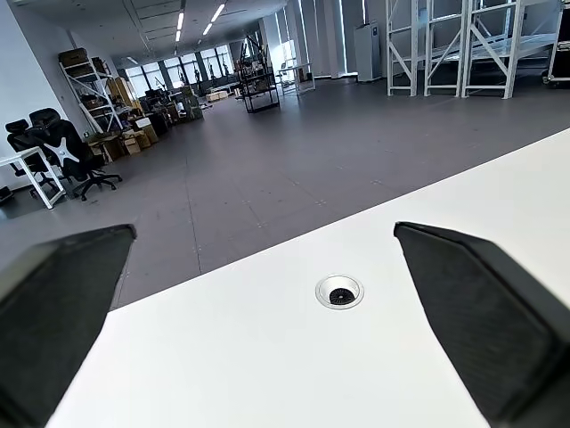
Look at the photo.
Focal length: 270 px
1. I want to know how far pixel x=283, y=355 is from the camera. Use centimeters.
~30.0 cm
2. So how far away from us is pixel x=301, y=348 in this picture, in centimeters?
~30.2 cm
3. Quick one: pixel x=518, y=160 nearer the lens than pixel x=358, y=284? (yes/no)
no
4. How far do you reckon pixel x=518, y=160 is from pixel x=320, y=367, in centimeters?
~62.9 cm
5. Camera-to-pixel x=98, y=242 range, in centimeters?
~7.7 cm
